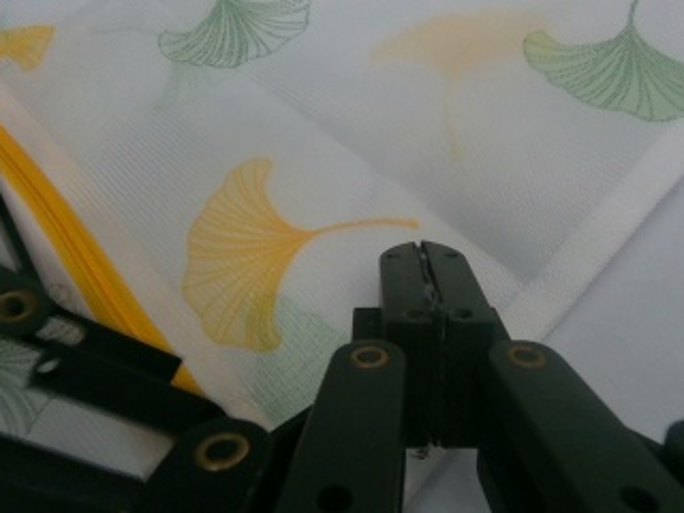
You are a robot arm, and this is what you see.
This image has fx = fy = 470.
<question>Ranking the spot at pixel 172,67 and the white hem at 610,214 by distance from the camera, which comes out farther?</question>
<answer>The spot at pixel 172,67</answer>
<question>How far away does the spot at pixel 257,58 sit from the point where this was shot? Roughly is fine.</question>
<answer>Around 0.16 metres</answer>
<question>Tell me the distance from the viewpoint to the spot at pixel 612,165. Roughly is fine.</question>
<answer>Around 0.11 metres</answer>
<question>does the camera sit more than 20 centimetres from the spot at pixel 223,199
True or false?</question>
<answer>False</answer>
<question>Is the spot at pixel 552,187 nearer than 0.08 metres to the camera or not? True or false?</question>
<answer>False</answer>
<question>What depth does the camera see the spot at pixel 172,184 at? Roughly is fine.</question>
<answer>Around 0.14 metres</answer>
